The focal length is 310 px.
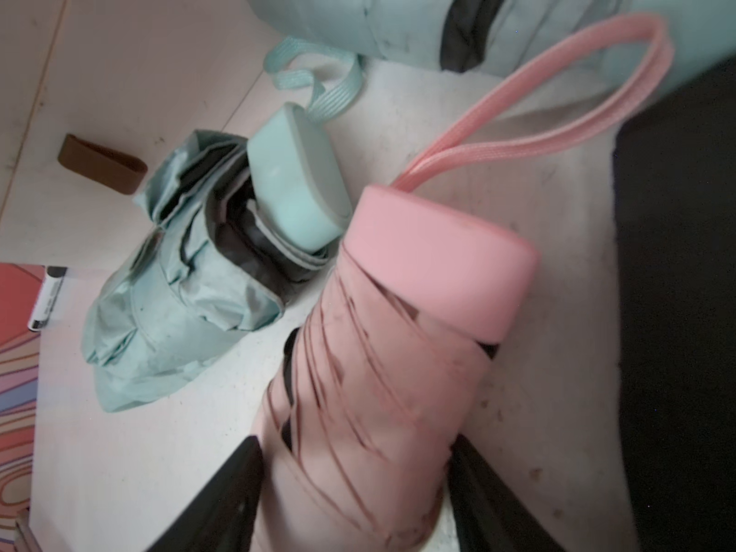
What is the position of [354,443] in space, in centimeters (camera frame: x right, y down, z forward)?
(-0.4, 3.9, 7.8)

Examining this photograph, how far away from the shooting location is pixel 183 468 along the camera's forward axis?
18.9 cm

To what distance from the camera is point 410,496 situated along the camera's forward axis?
77 millimetres

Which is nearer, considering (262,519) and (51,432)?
(262,519)

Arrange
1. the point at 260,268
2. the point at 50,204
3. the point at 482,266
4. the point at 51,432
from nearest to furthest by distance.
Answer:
the point at 482,266, the point at 260,268, the point at 50,204, the point at 51,432

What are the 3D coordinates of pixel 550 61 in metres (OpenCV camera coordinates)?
(0.042, -0.046, 0.072)

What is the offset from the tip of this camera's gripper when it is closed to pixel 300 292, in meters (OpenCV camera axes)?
(-0.029, -0.043, 0.046)

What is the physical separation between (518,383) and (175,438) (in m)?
0.210

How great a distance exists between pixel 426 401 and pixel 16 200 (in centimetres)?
24.2

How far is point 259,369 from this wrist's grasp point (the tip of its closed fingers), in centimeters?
8.0

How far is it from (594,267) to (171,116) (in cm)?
20.8

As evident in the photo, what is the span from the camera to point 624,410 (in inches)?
2.97

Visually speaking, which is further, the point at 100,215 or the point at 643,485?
the point at 100,215

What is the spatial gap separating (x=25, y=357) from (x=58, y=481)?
0.748 feet

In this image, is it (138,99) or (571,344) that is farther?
(138,99)

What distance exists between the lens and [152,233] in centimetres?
13.3

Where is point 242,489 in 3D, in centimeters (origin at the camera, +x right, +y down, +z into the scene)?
(-3.0, 4.7, 7.3)

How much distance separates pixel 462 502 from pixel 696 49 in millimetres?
111

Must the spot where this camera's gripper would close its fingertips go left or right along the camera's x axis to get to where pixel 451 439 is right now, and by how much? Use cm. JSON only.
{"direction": "right", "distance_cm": 2.4}

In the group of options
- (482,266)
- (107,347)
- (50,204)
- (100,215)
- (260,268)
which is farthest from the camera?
(100,215)

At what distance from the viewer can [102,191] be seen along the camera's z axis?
0.611 feet

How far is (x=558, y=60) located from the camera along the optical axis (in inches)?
2.85

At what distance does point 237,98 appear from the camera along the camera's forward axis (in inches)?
7.04

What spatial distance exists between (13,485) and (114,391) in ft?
1.739

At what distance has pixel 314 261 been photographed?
0.115m

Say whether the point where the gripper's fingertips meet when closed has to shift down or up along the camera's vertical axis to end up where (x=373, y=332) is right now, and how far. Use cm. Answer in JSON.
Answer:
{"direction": "up", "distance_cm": 3.7}

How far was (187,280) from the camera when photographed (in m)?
0.113
